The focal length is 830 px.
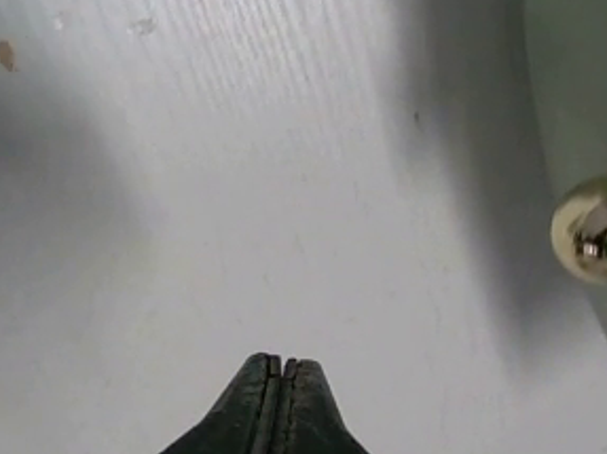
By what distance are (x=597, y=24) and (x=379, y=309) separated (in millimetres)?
116

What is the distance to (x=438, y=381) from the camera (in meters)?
0.277

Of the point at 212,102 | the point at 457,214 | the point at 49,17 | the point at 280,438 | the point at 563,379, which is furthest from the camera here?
the point at 563,379

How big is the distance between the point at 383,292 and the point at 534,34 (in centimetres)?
8.9

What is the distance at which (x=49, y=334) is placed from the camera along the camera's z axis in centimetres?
21.4

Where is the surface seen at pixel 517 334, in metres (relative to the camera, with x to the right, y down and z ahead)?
(0.073, 0.037, 0.279)

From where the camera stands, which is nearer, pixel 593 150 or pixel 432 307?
pixel 593 150

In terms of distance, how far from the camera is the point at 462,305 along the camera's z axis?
0.263m

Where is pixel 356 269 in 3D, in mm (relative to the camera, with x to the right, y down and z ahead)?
(15, 12, 239)

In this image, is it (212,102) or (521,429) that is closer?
(212,102)

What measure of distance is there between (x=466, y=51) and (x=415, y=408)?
12.5cm

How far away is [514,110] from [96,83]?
0.113 metres

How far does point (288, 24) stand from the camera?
195 mm

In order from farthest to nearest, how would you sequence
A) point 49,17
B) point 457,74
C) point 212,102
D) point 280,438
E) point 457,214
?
point 457,214, point 457,74, point 212,102, point 49,17, point 280,438

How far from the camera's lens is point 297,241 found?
22.7 centimetres

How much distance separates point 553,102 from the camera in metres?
0.196

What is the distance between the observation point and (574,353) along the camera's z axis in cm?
29.6

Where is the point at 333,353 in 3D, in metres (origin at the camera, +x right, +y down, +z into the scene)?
(0.009, 0.039, 0.253)

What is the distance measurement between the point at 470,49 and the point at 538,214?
63 millimetres

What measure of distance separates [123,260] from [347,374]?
0.282 ft

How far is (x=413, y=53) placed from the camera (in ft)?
0.690

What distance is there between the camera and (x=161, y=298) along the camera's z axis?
0.221 m
